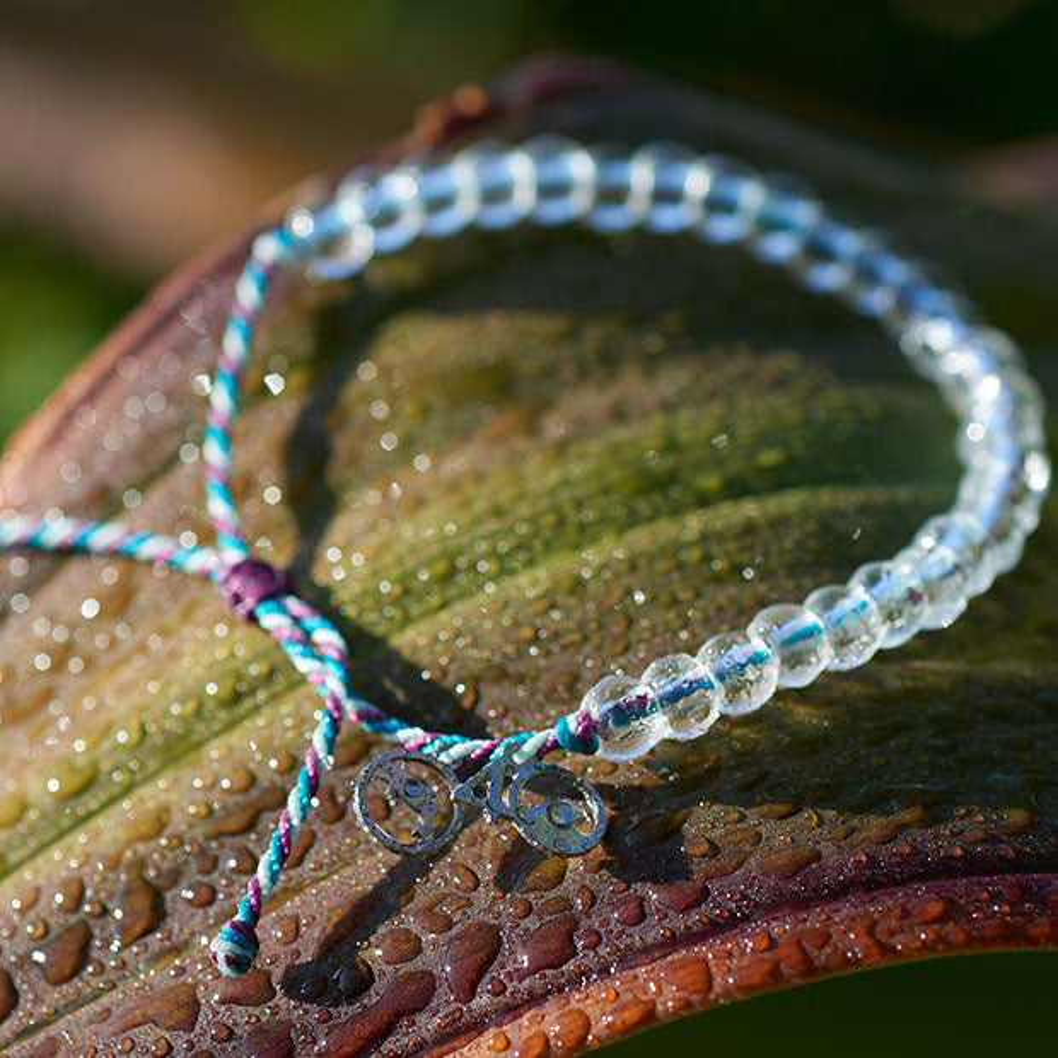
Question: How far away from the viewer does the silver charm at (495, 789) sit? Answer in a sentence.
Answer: The picture puts the silver charm at (495, 789) at a depth of 15.5 cm.

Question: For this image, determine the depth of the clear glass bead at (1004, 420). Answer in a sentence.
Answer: Along the camera's viewing axis, the clear glass bead at (1004, 420) is 18.9 cm out.

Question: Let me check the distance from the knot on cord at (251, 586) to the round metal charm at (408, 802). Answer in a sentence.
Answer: The knot on cord at (251, 586) and the round metal charm at (408, 802) sit about 2.5 cm from each other.

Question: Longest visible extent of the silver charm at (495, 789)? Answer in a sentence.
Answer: The estimated length of the silver charm at (495, 789) is 1.8 cm.

